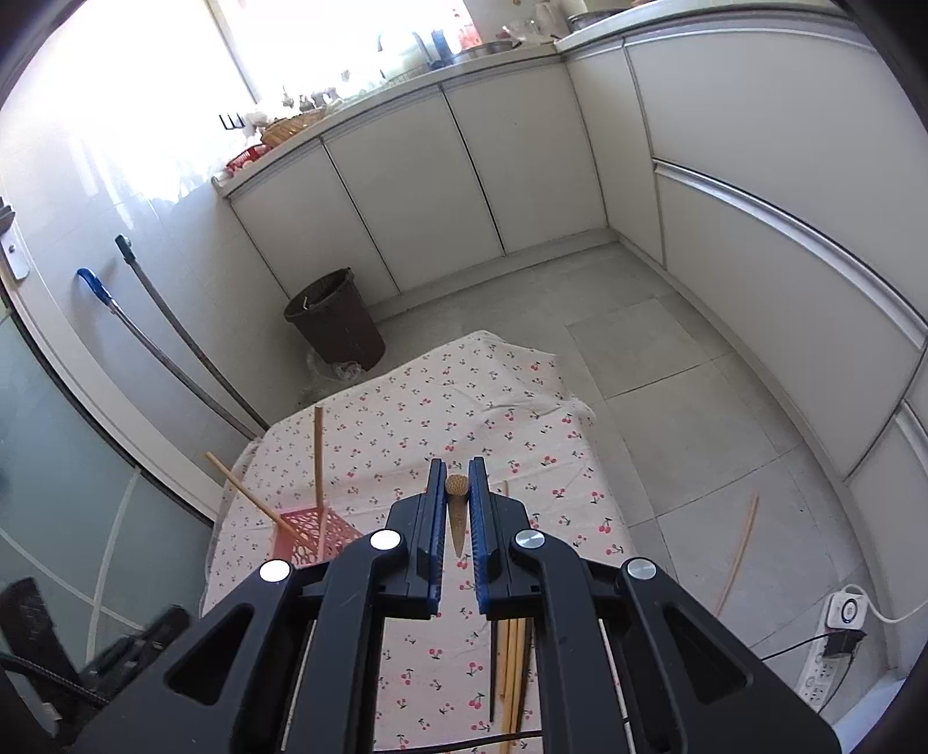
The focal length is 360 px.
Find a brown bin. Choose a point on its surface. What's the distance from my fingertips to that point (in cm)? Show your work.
Where the fingertips would meet: pixel (460, 481), depth ≈ 12.9 cm
Brown bin: pixel (337, 322), depth ≈ 102.7 cm
Forward = object depth − fingertip depth = 102.7 − 12.9 = 89.8 cm
Right of the fingertips ≈ -36.5 cm
Down from the fingertips ≈ -21.8 cm
Straight-line distance = √(forward² + right² + down²) = √(89.8² + (-36.5)² + (-21.8)²) = 99.4 cm
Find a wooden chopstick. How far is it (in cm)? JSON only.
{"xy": [457, 514], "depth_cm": 11.8}
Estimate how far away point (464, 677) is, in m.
0.254
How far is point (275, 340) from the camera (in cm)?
109.4
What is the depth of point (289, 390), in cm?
108.8
